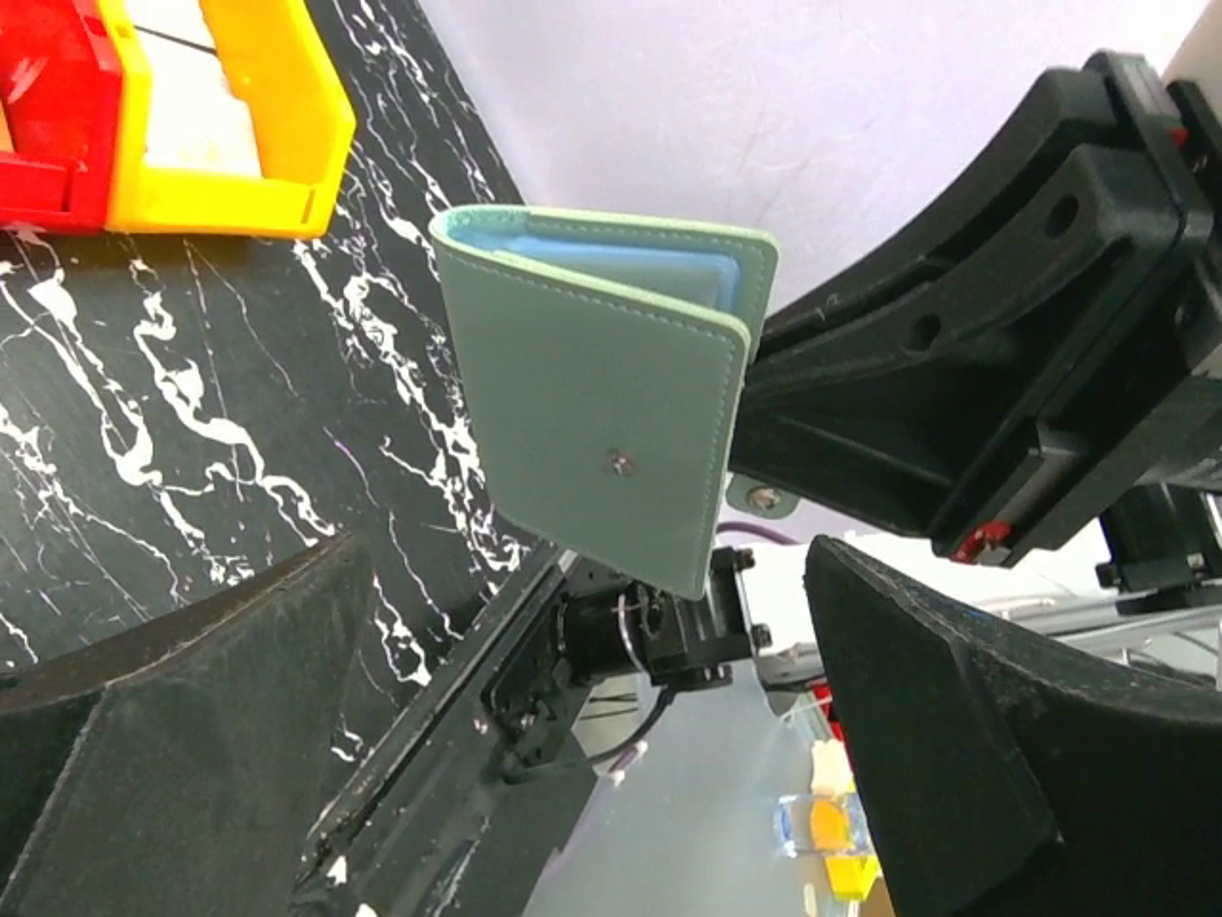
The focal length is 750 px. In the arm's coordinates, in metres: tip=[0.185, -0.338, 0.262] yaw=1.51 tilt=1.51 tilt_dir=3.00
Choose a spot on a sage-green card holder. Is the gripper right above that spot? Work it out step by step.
Sage-green card holder: pixel (604, 329)
Spot straight below the gripper: (34, 731)
Offset right in the image ≈ -0.017 m (measured parallel to the ground, though from here the point appears right of the landing spot)
Offset up in the image ≈ 0.041 m
Image right, in the arm's axes = (cos(yaw), sin(yaw)) = (cos(1.51), sin(1.51)) = (0.061, 0.998)
Image up, in the arm's axes = (-sin(yaw), cos(yaw)) = (-0.998, 0.061)
Move = offset right × image right + offset up × image up = -0.017 × (0.061, 0.998) + 0.041 × (-0.998, 0.061) = (-0.042, -0.014) m
Target = tip + move = (0.185, -0.338) + (-0.042, -0.014) = (0.143, -0.352) m
Distance to move = √((-0.042)² + (-0.014)²) = 0.044 m
Lined up (within 0.02 m)? 0.044 ≥ 0.02, so no
